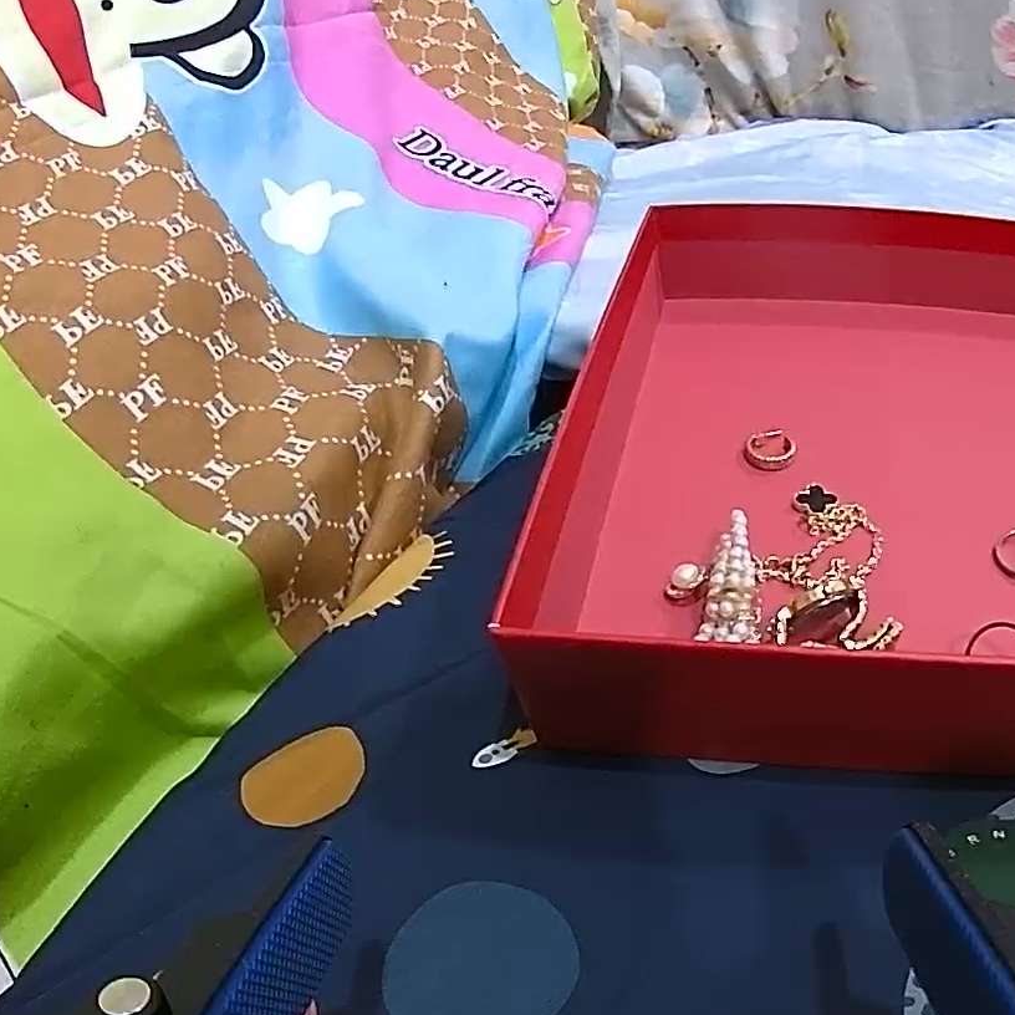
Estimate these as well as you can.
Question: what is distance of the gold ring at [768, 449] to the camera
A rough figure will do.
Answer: The gold ring at [768, 449] sits 25cm from the camera.

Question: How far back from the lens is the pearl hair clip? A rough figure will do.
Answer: The camera sees the pearl hair clip at a depth of 20cm.

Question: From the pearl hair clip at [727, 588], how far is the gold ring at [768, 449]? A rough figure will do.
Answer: Measured point to point, the pearl hair clip at [727, 588] and the gold ring at [768, 449] are 8cm apart.

